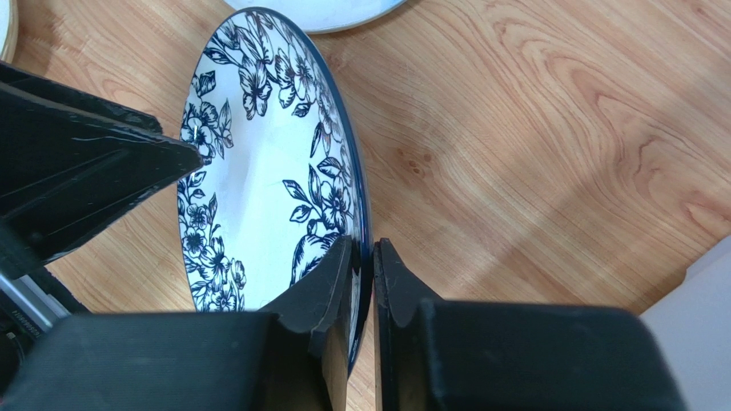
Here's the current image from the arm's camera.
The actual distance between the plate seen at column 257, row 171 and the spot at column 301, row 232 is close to 1.9 inches.
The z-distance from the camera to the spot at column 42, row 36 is 11.7 inches.
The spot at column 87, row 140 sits 5.7 inches from the camera.
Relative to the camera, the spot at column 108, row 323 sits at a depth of 1.3 inches.
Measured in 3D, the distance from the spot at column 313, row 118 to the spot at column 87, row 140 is 3.6 inches.
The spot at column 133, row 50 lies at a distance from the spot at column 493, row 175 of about 11.2 inches.
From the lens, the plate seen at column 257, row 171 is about 8.1 inches away.
